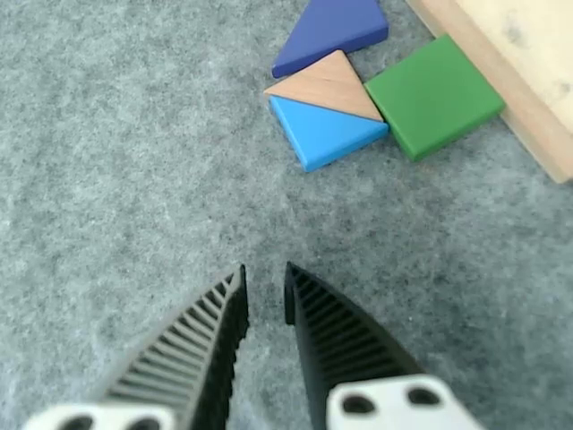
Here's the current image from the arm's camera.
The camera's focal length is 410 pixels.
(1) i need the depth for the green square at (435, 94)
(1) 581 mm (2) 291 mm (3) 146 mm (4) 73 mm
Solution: (3)
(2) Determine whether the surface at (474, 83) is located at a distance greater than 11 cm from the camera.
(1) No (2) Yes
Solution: (2)
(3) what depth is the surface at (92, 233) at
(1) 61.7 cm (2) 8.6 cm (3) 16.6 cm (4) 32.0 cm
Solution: (3)
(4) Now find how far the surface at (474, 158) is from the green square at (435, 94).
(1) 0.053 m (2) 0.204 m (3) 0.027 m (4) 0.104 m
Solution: (3)
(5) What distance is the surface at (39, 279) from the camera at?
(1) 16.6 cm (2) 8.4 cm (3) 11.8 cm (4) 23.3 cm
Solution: (1)
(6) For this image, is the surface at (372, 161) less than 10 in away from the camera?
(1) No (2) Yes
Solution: (2)
